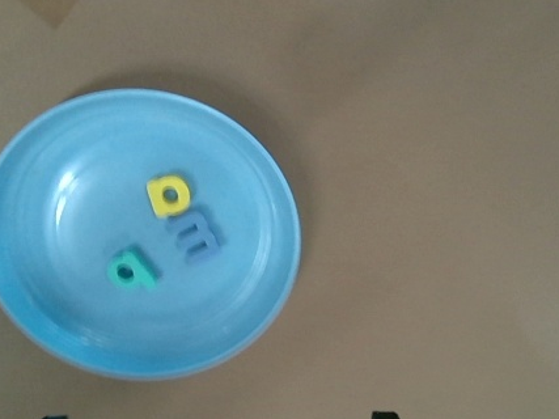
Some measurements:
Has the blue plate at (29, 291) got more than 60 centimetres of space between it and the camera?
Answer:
no
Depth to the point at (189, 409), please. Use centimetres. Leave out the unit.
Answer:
39.7
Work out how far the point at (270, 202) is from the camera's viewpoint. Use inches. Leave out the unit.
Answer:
13.1
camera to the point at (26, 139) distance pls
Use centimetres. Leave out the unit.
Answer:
28.6
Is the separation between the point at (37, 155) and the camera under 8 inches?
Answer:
no
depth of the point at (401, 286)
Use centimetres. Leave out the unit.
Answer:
38.6
